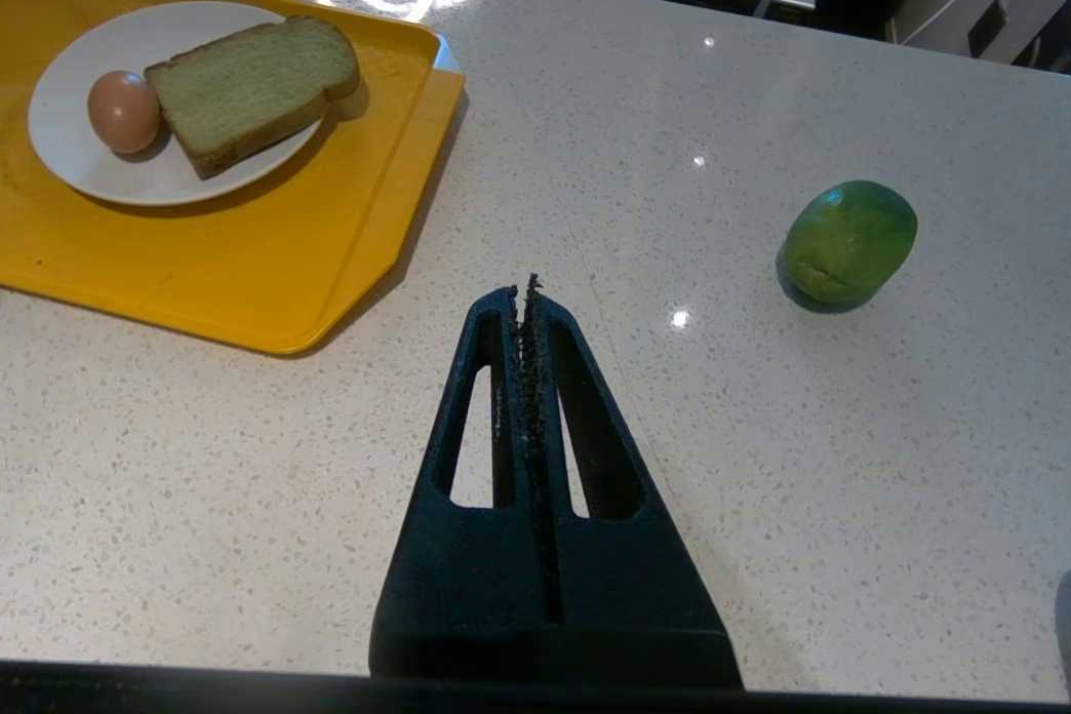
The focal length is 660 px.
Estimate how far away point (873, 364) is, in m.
0.37
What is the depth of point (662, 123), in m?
0.47
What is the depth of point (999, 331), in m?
0.39
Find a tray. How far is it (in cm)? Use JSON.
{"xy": [243, 269], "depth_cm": 38.6}
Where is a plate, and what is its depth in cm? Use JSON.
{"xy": [152, 179], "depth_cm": 40.7}
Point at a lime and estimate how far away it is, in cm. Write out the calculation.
Pixel: (849, 238)
Opposite edges: (807, 205), (889, 278)
Size in pixels = √((889 − 807)² + (278 − 205)²) = 110 px
Real size ≈ 5.8 cm
Distance from the camera = focal length × real size / size in pixels = 660 × 5.8 / 110 = 34.8 cm
